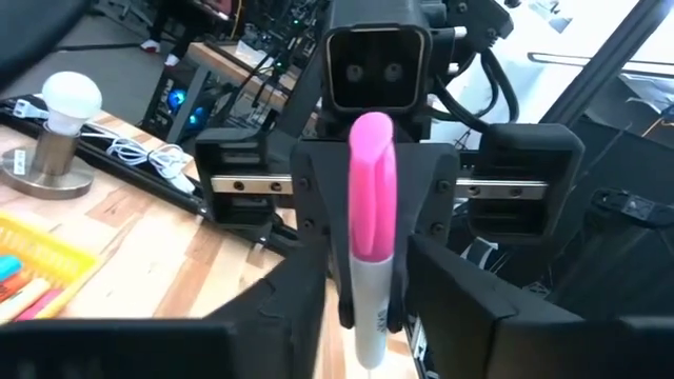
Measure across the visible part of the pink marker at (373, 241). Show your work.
True size ≈ 1.2 cm
Edge pixels: (350, 241), (394, 241)
Size in pixels = 394 - 350 = 44 px
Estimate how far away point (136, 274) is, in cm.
40.7
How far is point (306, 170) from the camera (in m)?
0.158
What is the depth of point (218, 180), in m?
0.180
